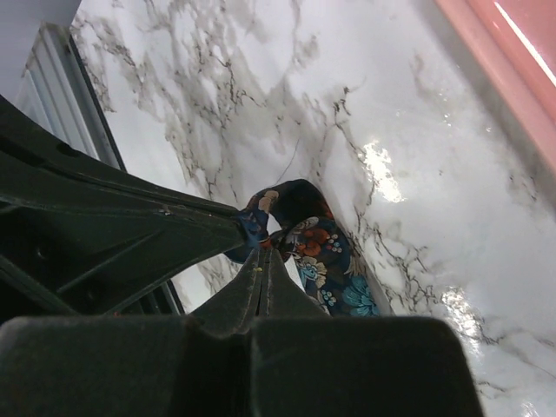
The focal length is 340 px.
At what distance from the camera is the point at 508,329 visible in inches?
6.20

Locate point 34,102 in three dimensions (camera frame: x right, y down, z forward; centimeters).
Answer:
(-31.1, -13.7, 42.6)

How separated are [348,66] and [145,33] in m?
0.191

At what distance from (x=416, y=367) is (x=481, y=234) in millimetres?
152

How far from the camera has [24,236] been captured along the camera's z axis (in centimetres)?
12.8

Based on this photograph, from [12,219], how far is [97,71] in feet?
0.867

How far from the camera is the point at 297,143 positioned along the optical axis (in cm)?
21.0

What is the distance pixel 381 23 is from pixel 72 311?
0.197 metres

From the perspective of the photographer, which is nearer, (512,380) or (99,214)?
(99,214)

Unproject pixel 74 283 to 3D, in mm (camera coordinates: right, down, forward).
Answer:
(-85, 30, 139)

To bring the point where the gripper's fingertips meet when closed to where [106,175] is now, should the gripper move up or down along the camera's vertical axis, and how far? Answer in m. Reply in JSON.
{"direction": "up", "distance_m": 0.034}

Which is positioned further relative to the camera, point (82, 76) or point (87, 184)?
point (82, 76)

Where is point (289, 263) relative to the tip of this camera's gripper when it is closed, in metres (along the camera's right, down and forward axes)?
(0.012, 0.015, 0.075)

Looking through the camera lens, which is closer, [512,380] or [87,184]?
[87,184]

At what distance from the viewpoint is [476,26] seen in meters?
0.148

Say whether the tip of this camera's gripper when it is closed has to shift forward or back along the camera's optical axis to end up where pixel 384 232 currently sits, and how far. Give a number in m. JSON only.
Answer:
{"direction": "forward", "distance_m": 0.037}

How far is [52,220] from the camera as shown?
0.130 metres

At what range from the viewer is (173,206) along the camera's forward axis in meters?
0.144

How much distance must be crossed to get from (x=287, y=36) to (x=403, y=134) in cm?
9.3

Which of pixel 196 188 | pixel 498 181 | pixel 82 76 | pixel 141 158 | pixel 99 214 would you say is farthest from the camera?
pixel 82 76

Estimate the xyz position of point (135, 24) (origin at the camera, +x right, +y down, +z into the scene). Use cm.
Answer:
(-12.4, -15.8, 28.8)

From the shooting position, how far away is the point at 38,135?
0.135 metres

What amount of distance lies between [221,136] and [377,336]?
0.756 ft

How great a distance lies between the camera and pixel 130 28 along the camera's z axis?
29.2 centimetres

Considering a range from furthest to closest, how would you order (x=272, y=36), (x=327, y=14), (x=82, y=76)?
1. (x=82, y=76)
2. (x=272, y=36)
3. (x=327, y=14)

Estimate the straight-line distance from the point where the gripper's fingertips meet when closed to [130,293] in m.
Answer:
0.065

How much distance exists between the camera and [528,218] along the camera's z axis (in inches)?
5.78
